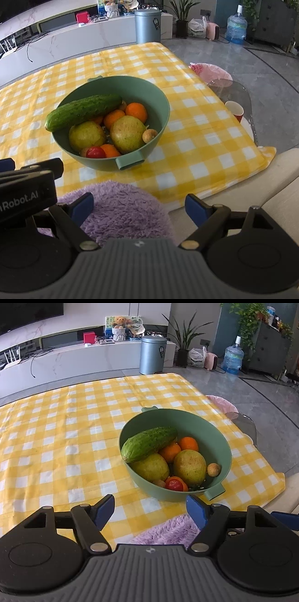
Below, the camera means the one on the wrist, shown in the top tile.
How far away from the viewer does the surface at (x=107, y=145) sit?
A: 46.3 cm
B: 27.2 cm
B

Am I right that the purple fluffy cushion at (x=124, y=211) is closer to the camera than the surface at (x=116, y=96), or not?
A: No
B: Yes
B

hey which is further back, the surface at (x=80, y=52) or the surface at (x=224, y=21)
A: the surface at (x=80, y=52)
B: the surface at (x=224, y=21)
B

